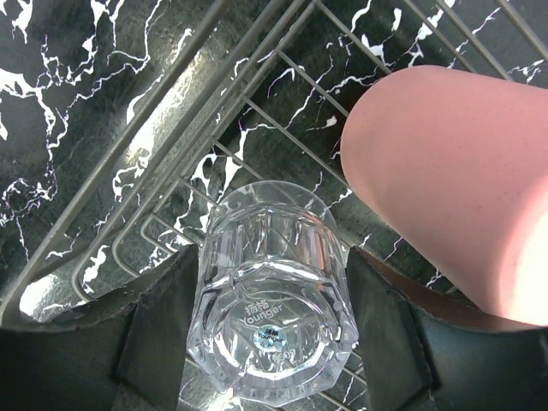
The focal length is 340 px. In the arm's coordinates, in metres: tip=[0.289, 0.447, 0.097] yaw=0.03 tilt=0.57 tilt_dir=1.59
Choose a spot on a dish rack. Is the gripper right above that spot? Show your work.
Dish rack: at (177, 156)
Spot straight below the gripper: (273, 252)
Offset right in the picture ≈ -0.063 m
Offset up in the picture ≈ 0.031 m
Picture right, in the arm's axes = (cos(yaw), sin(yaw)) = (cos(0.03), sin(0.03)) = (1.000, 0.030)
Picture up, in the arm's axes = (-sin(yaw), cos(yaw)) = (-0.030, 1.000)
Move = offset right · picture right + offset up · picture up = -0.063 · (1.000, 0.030) + 0.031 · (-0.030, 1.000) = (-0.064, 0.029) m
New position = tip + move = (0.289, 0.447) + (-0.064, 0.029) = (0.225, 0.476) m
Distance to move = √((-0.064)² + 0.029²) = 0.070 m
Lined up (within 0.02 m)? 0.070 ≥ 0.02, so no
